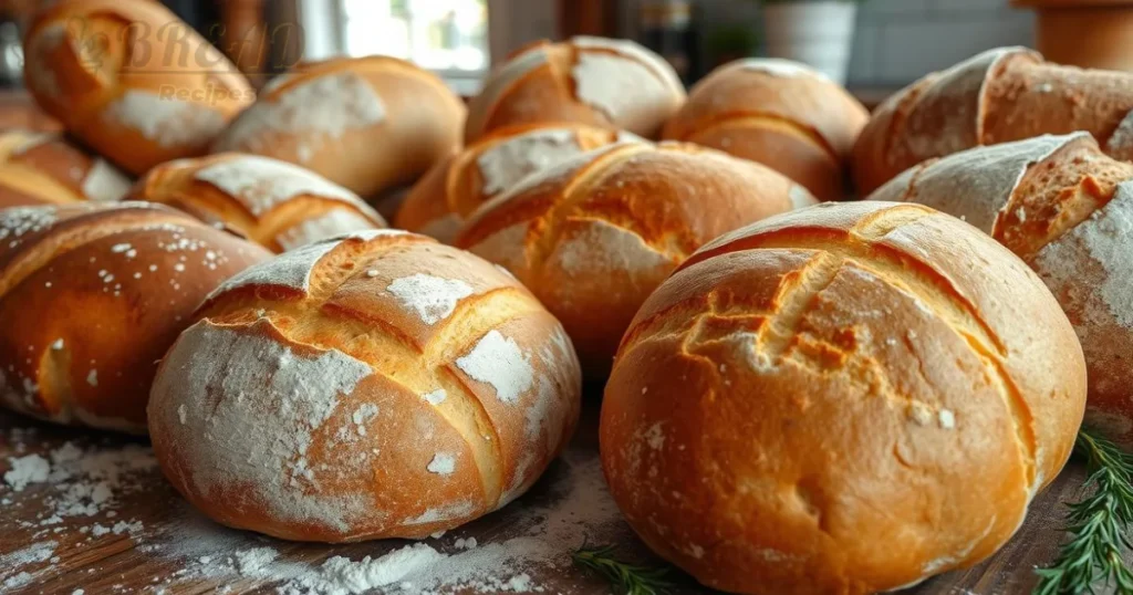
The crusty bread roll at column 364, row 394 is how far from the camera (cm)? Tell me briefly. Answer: 36.9 centimetres or so.
